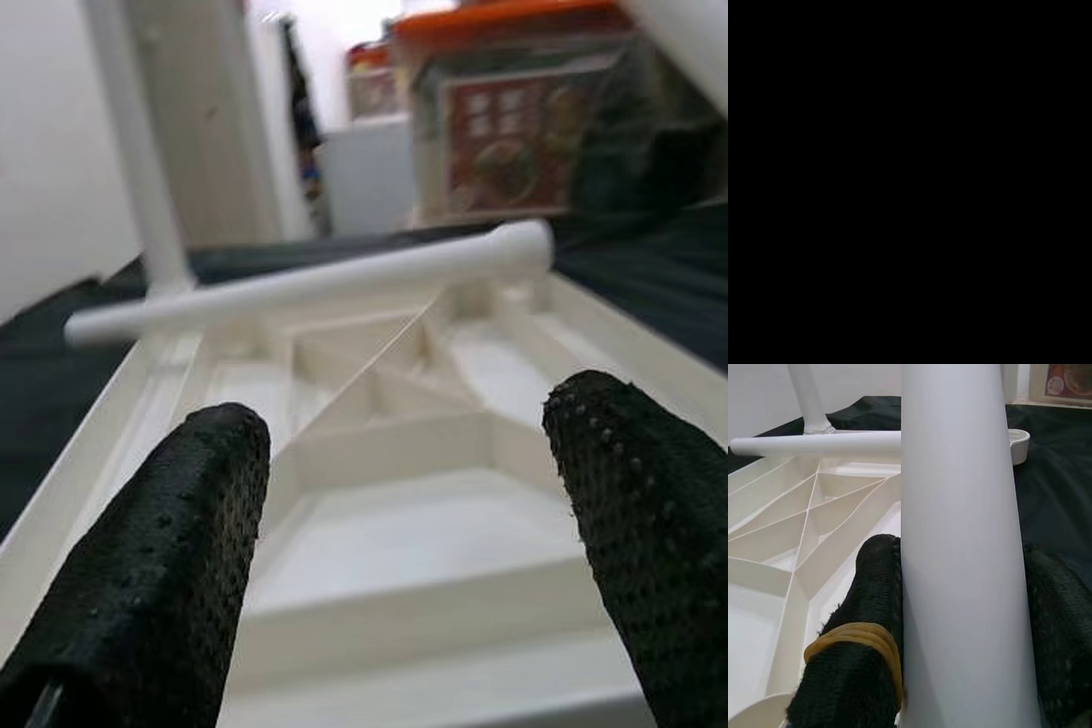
How much distance lies between the point at (1004,666) and the point at (999,655), point to point (metres)? Answer in JSON.
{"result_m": 0.003}
How far away does the point at (1004,666) sit from the point where this was shot (metres)? Answer in JSON.
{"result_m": 0.066}
closest to cam between the point at (745,514) and the point at (761,466)? Answer in JSON.
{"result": "point at (745,514)"}
Less than 0.61 metres from the camera: is that where the point at (1078,449) is? Answer in JSON.
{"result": true}
How far are the point at (1078,449) and the point at (761,466) from each other (metres)? Answer in JSON.
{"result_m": 0.463}
Quick one: depth of the point at (988,640) (metres)? Answer in JSON.
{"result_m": 0.067}
Need depth of the point at (999,655) from the camera. I need it in metres. Answer in JSON.
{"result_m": 0.066}
